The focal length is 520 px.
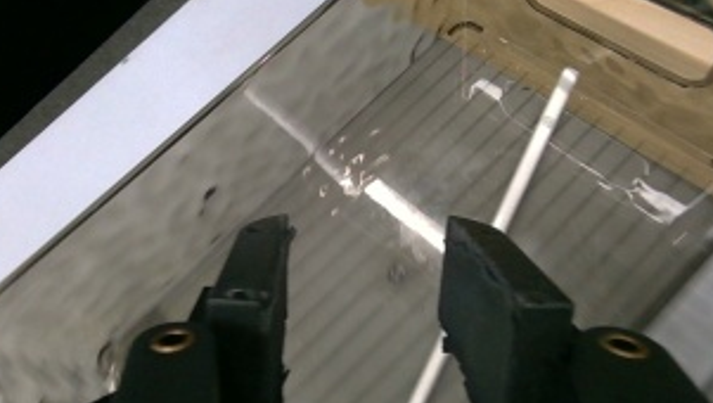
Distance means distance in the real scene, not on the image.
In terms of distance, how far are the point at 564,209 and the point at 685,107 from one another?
0.203 ft

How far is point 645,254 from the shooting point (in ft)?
0.72

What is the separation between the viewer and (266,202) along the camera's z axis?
0.849 ft

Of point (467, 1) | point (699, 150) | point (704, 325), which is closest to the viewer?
point (704, 325)

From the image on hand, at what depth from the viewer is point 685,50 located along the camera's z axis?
20.9 cm

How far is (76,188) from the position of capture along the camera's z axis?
0.933 ft

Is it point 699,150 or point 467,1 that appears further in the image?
point 467,1

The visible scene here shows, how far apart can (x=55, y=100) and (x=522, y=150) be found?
1148 millimetres

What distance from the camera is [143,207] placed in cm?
20.0

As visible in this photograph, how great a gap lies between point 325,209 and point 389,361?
0.257 feet

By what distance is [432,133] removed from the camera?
26.1cm

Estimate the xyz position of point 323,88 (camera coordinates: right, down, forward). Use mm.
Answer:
(-16, -52, 241)

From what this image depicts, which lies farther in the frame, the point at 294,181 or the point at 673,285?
the point at 294,181

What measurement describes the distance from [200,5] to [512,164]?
0.22 m

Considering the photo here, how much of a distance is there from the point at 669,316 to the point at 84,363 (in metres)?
0.24

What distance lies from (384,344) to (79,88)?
43.57 inches

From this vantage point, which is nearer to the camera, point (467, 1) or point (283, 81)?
point (283, 81)

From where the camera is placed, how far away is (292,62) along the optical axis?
215 millimetres

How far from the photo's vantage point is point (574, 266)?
22.1cm

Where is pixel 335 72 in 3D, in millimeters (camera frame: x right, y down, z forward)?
(-11, -60, 241)

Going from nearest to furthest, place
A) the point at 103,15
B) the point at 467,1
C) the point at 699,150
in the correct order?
the point at 699,150
the point at 467,1
the point at 103,15

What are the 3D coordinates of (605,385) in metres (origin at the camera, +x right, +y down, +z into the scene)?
(0.029, 0.022, 0.062)

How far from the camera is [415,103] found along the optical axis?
27.0 centimetres
